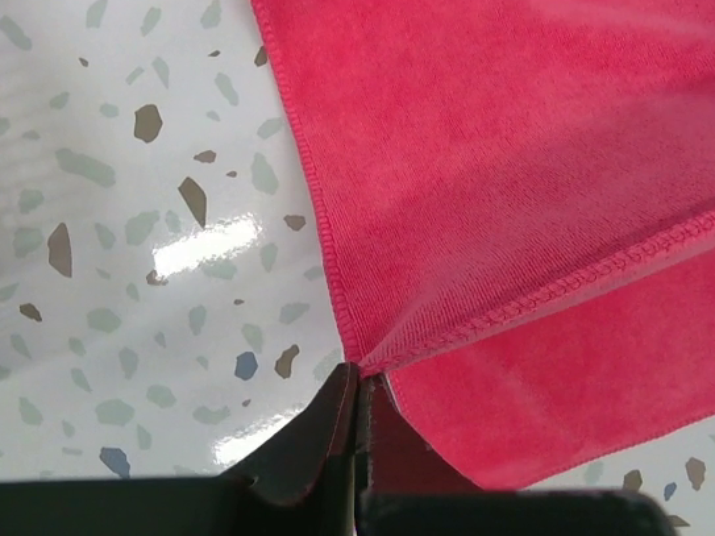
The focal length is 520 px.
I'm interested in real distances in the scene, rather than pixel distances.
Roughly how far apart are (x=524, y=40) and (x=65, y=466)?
1.076 ft

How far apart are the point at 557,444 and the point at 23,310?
0.298m

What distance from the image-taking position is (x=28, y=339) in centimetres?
27.7

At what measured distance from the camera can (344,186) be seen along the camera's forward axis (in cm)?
26.4

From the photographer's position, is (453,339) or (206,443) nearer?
(453,339)

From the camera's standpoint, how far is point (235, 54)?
268 millimetres

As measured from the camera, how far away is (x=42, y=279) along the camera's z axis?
0.275m

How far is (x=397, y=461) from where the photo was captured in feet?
0.257

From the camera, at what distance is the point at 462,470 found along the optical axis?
0.279 meters

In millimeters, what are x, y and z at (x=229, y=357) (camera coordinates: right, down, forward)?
(-68, 48, 278)

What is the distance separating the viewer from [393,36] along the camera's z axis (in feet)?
0.854

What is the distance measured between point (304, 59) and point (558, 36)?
127 mm

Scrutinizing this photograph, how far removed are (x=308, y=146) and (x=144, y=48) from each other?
0.096m

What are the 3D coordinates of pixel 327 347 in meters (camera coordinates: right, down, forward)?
(-0.016, 0.043, 0.278)

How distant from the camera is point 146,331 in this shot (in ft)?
0.908

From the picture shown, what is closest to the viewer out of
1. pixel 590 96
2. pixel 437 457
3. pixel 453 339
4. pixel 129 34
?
pixel 437 457

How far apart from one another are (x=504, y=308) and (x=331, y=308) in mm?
140

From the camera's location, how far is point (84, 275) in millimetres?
275

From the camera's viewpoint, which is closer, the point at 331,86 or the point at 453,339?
the point at 453,339

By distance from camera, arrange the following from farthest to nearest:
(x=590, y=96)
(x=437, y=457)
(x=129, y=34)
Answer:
(x=129, y=34) → (x=590, y=96) → (x=437, y=457)

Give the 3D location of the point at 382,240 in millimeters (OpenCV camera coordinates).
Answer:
(13, -13, 256)

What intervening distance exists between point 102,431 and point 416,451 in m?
0.253

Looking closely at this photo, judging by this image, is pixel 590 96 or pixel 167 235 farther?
pixel 167 235
